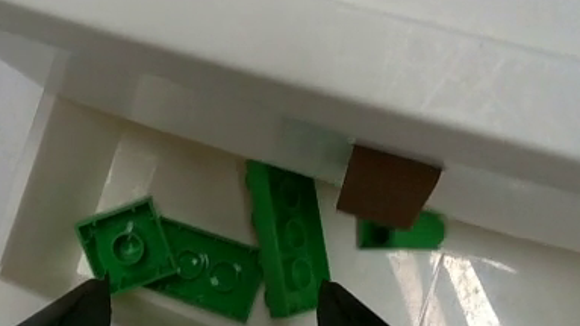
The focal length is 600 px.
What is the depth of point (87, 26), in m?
0.107
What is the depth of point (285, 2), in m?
0.100
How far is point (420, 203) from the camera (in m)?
0.140
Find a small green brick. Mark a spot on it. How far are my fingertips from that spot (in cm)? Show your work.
Where the fingertips would meet: at (212, 295), depth ≈ 14.9 cm
Small green brick: at (124, 241), depth ≈ 23.6 cm
Forward = object depth - fingertip depth = 23.6 - 14.9 = 8.7 cm
Right of the fingertips ≈ -3.9 cm
Down from the fingertips ≈ -1.1 cm
Distance = √(forward² + right² + down²) = √(8.7² + (-3.9)² + (-1.1)²) = 9.6 cm
